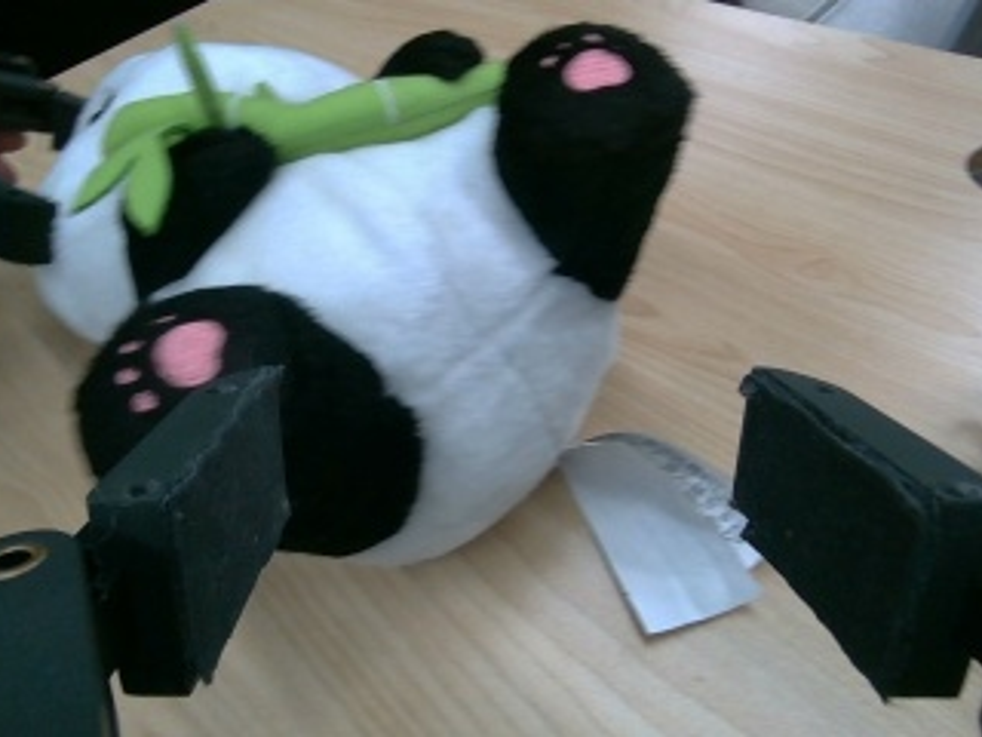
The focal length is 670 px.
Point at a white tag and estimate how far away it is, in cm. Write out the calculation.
Position in the image: (661, 517)
Endpoints: (623, 434), (714, 615)
Apparent span = sqrt((714 - 623)**2 + (615 - 434)**2) = 203 px
Physical span ~ 6.3 cm
Depth = focal length * physical span / apparent span = 670 * 6.3 / 203 = 20.8 cm
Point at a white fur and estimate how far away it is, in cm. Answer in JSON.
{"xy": [382, 231], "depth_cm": 15.5}
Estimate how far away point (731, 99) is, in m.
0.35
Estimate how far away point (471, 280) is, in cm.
15.8
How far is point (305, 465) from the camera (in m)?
0.13
